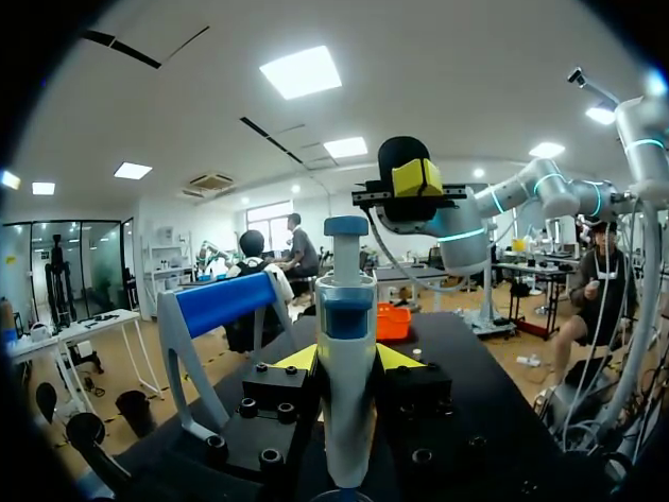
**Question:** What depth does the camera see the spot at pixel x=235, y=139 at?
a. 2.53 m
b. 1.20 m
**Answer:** a.

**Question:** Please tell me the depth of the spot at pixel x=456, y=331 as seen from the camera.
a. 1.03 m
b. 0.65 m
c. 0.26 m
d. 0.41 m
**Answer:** b.

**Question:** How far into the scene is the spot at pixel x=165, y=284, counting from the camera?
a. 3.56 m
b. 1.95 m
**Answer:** a.

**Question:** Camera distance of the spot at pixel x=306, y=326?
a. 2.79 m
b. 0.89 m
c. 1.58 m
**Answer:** b.

